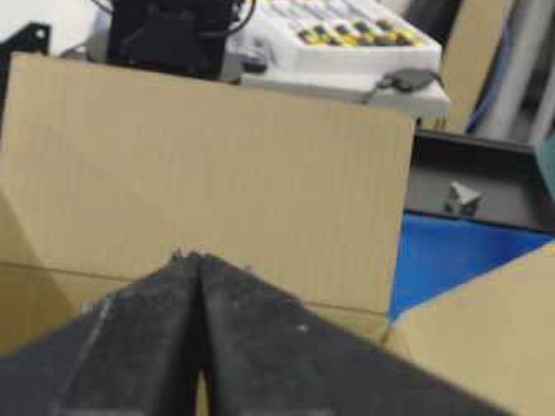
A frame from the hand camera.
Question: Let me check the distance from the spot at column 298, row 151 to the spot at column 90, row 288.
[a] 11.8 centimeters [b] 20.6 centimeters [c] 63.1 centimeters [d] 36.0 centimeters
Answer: [a] 11.8 centimeters

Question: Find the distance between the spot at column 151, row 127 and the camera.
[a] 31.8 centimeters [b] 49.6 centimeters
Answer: [b] 49.6 centimeters

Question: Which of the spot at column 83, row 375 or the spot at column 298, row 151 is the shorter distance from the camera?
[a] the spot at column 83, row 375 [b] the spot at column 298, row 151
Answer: [a] the spot at column 83, row 375

